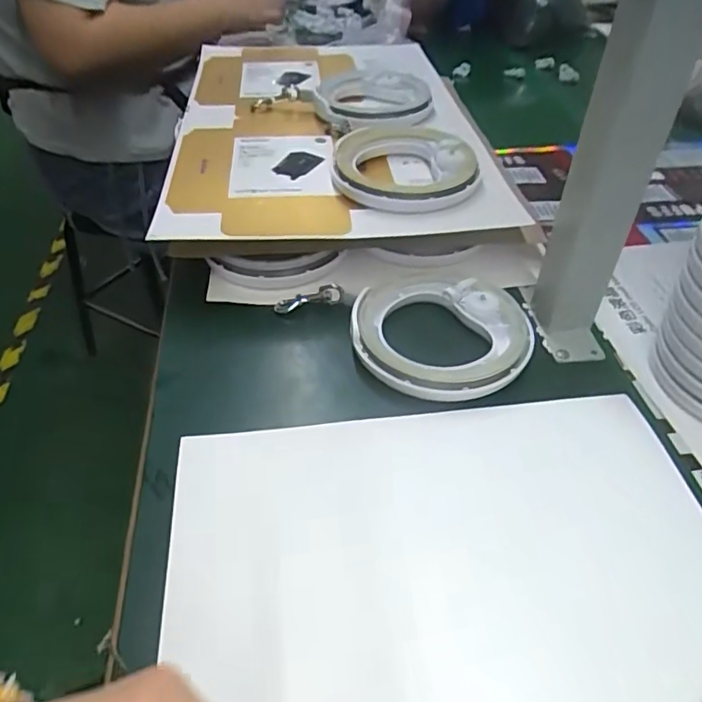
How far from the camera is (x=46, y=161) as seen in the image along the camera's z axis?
3.489 feet

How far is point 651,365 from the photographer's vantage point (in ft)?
1.443

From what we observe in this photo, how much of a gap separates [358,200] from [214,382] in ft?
0.646

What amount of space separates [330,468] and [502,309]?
0.571ft

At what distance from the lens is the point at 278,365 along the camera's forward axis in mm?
433

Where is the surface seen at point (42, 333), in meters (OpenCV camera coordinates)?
(-0.886, -0.051, 1.645)

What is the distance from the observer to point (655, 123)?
328mm

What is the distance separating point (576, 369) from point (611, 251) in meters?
0.087

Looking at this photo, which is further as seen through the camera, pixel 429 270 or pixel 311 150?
pixel 311 150

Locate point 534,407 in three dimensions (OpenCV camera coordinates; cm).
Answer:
(12.6, 3.9, 39.4)

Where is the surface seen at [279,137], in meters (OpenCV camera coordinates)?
(-0.074, -0.220, 0.590)

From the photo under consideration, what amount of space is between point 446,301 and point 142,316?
107.5cm

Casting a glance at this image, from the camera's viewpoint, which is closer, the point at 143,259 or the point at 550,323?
the point at 550,323

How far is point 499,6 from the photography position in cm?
100.0

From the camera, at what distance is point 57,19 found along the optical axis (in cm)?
73.6

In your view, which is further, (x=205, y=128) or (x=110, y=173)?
(x=110, y=173)

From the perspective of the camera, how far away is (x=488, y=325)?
1.414 feet

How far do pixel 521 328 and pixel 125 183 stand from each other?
33.50 inches

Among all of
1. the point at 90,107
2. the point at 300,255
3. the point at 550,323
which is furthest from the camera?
the point at 90,107

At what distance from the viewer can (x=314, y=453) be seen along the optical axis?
392mm

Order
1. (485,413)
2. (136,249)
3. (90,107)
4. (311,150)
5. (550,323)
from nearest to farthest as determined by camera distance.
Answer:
(485,413)
(550,323)
(311,150)
(90,107)
(136,249)

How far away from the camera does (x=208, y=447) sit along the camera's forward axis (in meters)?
0.378

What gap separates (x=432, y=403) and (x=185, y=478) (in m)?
0.174
